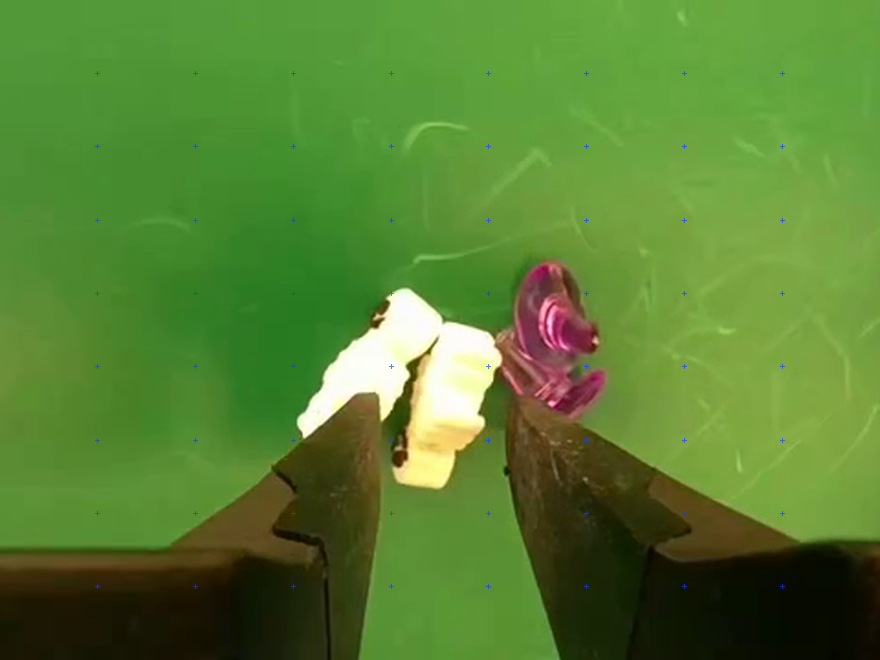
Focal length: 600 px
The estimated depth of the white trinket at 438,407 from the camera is twelve centimetres.
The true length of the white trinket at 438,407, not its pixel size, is four centimetres.
